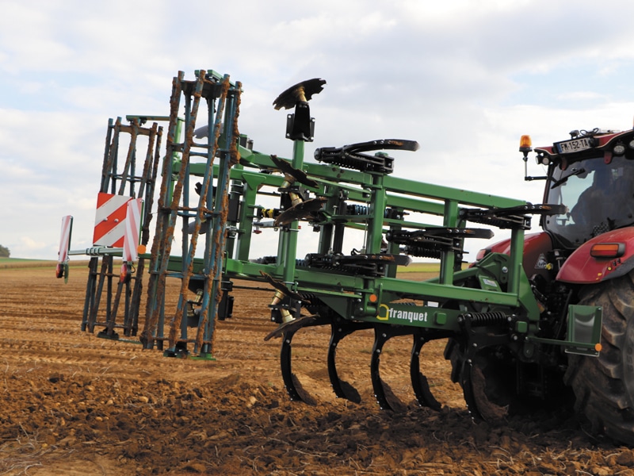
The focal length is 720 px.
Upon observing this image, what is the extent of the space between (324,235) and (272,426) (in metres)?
1.68

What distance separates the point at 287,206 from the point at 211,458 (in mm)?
1831

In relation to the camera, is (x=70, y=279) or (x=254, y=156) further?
(x=70, y=279)

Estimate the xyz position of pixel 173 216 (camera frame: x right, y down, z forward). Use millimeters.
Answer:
(-974, -143, 4887)

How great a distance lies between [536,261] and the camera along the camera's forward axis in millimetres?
6227

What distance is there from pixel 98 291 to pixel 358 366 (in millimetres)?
4326

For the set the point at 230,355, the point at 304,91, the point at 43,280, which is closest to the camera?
the point at 304,91

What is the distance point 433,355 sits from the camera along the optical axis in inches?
423

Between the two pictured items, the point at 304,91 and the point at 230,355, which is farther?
the point at 230,355

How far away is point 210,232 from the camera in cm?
487

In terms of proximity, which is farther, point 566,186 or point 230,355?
point 230,355

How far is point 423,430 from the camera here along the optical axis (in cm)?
572

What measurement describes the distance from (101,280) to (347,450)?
2.59 m

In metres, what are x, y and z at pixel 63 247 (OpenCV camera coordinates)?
(-2.21, 0.09, 6.24)

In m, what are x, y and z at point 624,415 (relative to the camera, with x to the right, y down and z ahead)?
(2.11, 1.22, 4.93)

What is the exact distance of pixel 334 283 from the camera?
487cm

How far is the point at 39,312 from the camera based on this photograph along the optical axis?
52.0 ft

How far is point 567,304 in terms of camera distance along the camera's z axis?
5.60 meters

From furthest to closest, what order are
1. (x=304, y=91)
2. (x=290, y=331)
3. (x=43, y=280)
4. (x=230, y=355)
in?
(x=43, y=280)
(x=230, y=355)
(x=290, y=331)
(x=304, y=91)

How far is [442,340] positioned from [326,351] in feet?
10.5

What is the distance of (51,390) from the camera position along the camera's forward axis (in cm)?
714

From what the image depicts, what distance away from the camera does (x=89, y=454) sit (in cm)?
528

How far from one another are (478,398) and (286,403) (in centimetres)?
207
